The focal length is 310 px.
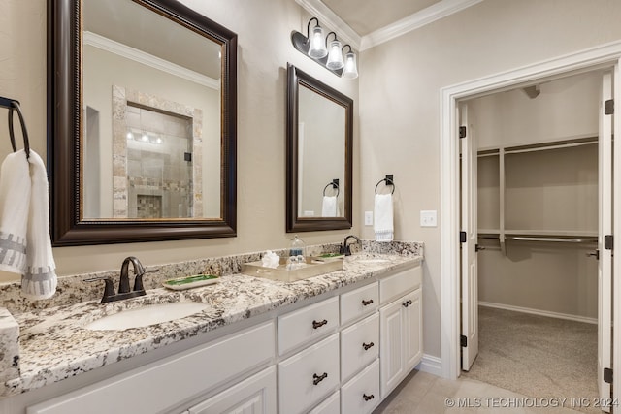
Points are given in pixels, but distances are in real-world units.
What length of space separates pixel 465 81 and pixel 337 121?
3.11 ft

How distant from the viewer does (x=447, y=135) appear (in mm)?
2275

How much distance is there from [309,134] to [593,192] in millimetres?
3118

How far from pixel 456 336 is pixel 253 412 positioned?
5.78 ft

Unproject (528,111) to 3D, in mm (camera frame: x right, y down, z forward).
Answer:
(2464, -1076, 3543)

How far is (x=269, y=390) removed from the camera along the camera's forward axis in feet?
3.65

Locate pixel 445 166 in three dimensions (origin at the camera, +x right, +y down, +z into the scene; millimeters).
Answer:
(983, -296, 2275)

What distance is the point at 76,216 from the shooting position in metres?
1.16

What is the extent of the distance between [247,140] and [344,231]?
1152mm

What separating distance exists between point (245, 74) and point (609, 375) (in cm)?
273

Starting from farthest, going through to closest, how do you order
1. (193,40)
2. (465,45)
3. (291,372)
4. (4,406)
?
(465,45)
(193,40)
(291,372)
(4,406)

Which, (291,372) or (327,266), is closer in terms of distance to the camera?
(291,372)

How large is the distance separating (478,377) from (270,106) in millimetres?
2370

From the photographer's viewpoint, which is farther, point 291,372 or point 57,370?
point 291,372

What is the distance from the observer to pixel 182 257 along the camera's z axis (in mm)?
1490

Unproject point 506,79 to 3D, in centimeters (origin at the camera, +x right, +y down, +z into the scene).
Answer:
(128, -83, 205)

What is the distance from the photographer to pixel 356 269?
180 centimetres

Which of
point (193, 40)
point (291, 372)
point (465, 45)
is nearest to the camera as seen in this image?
point (291, 372)

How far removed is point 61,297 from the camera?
1.10 meters

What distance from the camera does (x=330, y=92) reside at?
2.39 metres

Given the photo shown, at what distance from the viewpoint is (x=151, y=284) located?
1.34m

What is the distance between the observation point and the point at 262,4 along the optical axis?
1881 mm

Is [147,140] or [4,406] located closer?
[4,406]
